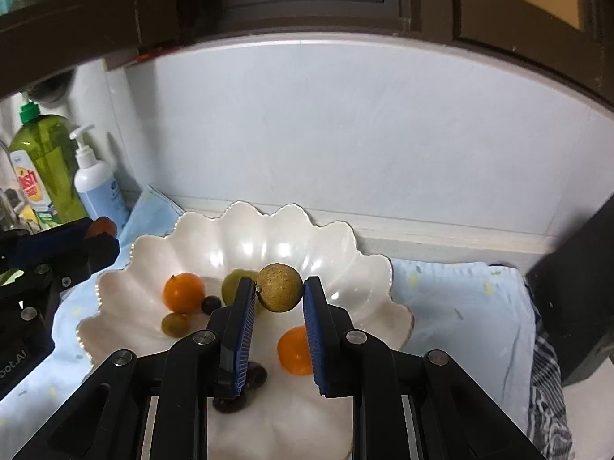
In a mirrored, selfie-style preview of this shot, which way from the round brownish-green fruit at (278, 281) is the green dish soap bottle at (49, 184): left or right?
right
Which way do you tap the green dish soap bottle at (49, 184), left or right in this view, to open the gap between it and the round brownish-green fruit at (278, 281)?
left
